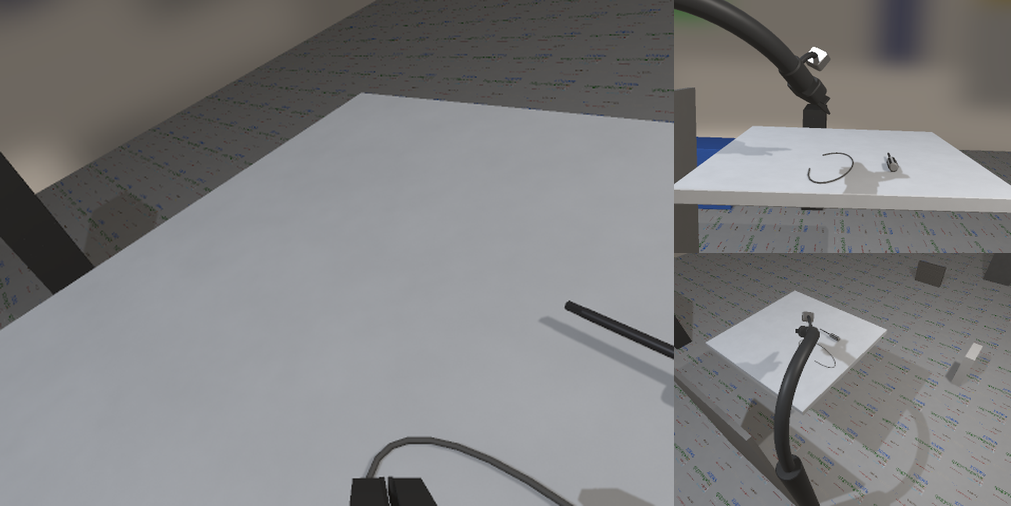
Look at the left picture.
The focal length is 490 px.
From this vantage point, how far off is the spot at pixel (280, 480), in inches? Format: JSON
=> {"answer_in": 10.5}
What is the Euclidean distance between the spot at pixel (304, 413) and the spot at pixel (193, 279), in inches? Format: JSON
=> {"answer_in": 8.1}
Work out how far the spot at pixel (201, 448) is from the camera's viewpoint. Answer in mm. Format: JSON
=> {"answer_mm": 300}
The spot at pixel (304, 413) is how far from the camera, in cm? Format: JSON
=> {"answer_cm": 29.5}
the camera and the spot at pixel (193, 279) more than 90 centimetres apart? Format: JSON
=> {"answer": false}
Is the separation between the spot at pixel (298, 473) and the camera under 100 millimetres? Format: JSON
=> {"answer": false}
